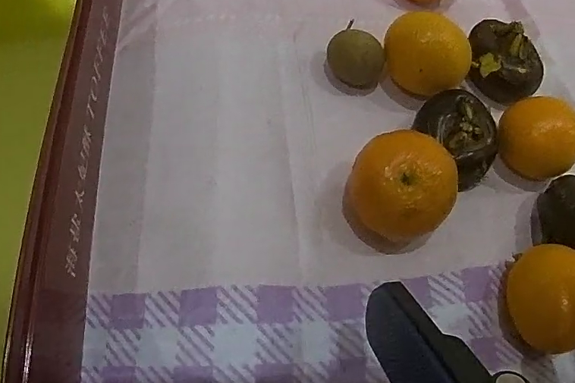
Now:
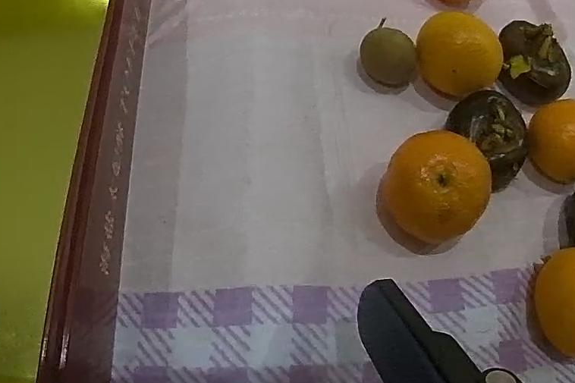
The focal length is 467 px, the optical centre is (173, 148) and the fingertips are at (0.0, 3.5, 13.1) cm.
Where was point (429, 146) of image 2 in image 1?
[393, 146]
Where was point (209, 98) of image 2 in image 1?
[177, 102]
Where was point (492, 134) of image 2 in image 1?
[460, 133]
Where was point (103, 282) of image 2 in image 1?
[70, 284]
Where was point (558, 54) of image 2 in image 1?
[529, 51]
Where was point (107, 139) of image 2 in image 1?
[72, 143]
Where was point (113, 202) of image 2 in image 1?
[79, 205]
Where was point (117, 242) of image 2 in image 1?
[84, 245]
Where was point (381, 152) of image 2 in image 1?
[346, 152]
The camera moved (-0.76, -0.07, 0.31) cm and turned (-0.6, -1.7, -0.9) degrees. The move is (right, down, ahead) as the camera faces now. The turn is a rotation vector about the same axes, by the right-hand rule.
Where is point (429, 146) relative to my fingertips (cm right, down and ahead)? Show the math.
In image 1: (393, 146)
Lens distortion: too large to triangulate
Estimated depth: about 14.1 cm
Right of the camera: about 8.6 cm
Down from the camera: about 0.0 cm
From the fingertips = (right, down, depth) - fingertips = (8.6, 0.0, 14.1) - (0.0, 3.5, 13.1) = (8.6, -3.5, 1.0) cm
Between the fingers? no
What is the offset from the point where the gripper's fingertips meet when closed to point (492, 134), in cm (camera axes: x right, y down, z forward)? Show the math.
In image 1: (460, 133)
Lens distortion: too large to triangulate
Estimated depth: about 14.9 cm
Right of the camera: about 12.3 cm
Down from the camera: about -0.5 cm
From the fingertips = (right, down, depth) - fingertips = (12.3, -0.5, 14.9) - (0.0, 3.5, 13.1) = (12.3, -4.0, 1.8) cm
Between the fingers? no
